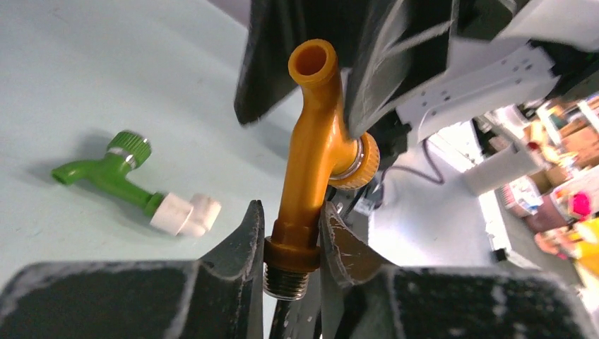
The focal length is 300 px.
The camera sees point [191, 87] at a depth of 44.7 cm.
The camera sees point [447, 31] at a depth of 14.2 cm.
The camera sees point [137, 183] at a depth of 33.3 cm.
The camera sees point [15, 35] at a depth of 34.1 cm.
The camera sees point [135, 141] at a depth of 31.7 cm.
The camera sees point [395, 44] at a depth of 12.6 cm.
